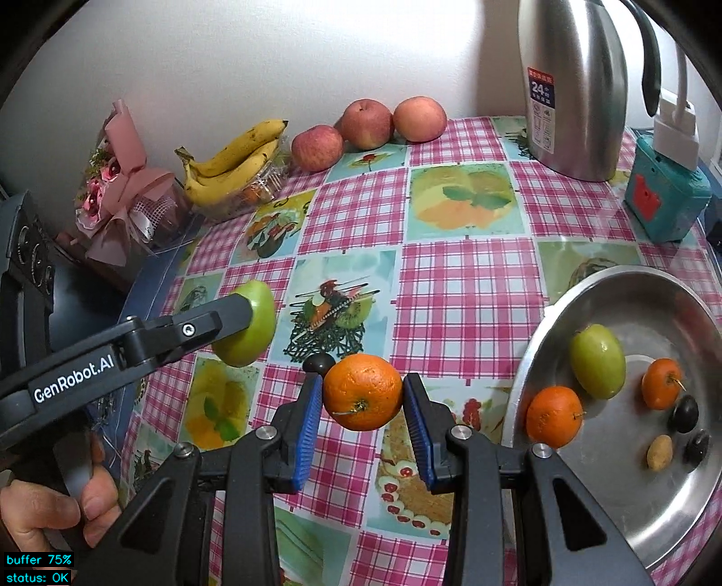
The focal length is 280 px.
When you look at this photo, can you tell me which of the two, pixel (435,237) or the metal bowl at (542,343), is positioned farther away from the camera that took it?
pixel (435,237)
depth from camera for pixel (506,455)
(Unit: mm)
68 millimetres
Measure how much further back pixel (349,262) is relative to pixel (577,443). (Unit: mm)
146 millimetres
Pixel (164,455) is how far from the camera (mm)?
259 millimetres
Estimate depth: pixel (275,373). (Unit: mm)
251 millimetres
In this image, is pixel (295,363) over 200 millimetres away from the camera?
yes
